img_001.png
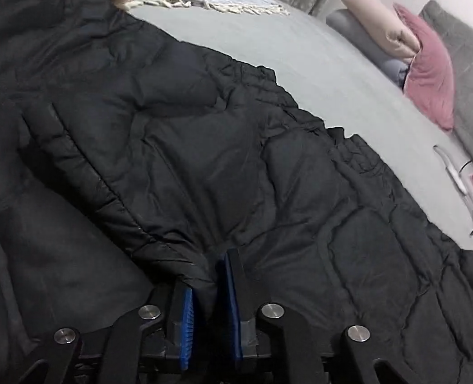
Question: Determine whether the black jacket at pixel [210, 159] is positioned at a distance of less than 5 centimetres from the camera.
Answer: No.

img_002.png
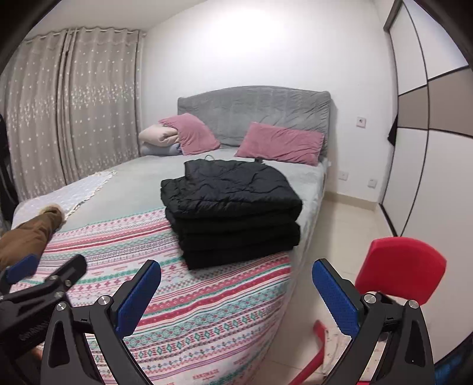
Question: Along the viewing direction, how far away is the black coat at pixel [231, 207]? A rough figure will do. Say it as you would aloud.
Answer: Thirty-four centimetres.

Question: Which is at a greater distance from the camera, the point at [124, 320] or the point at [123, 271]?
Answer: The point at [123, 271].

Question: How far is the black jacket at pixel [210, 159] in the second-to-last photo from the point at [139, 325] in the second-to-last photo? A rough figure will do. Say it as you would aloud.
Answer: Eight centimetres.

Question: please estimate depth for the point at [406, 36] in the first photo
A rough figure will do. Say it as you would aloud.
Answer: Ninety-seven centimetres.

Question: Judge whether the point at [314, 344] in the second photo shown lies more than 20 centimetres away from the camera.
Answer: Yes.

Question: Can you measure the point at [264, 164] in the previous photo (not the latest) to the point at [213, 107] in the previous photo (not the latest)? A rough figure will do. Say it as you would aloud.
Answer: Five centimetres.

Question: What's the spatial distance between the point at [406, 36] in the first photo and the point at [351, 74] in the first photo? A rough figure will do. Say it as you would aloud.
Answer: Seventy-two centimetres.

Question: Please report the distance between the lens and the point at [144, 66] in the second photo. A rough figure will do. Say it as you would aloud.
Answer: One hundred ninety-seven centimetres.

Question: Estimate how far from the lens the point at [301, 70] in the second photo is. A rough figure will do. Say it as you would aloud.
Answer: One hundred twenty-nine centimetres.

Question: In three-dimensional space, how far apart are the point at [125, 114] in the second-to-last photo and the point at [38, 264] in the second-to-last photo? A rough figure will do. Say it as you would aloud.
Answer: Eight centimetres.

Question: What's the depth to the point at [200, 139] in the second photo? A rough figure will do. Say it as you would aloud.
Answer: One hundred sixty-six centimetres.

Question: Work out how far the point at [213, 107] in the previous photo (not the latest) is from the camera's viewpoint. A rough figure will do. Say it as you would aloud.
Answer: Seventeen centimetres.

